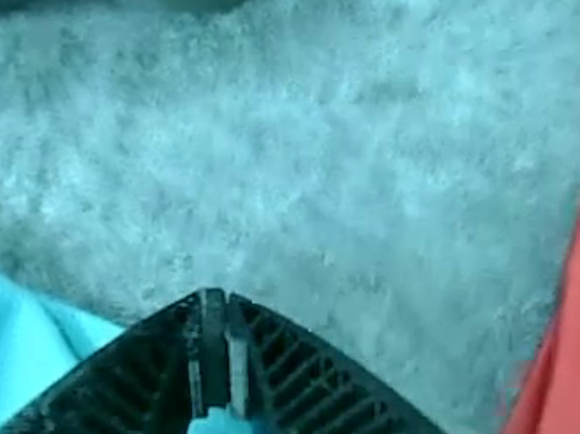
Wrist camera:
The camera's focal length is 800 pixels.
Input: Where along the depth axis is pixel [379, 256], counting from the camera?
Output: Somewhere near 14.5 centimetres.
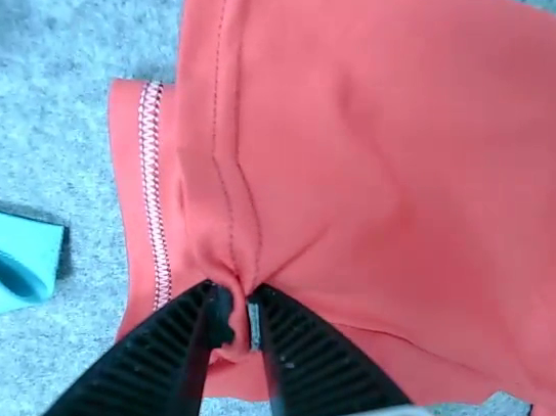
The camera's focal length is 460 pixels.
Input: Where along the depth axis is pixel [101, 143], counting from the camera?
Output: Somewhere near 16.4 centimetres.
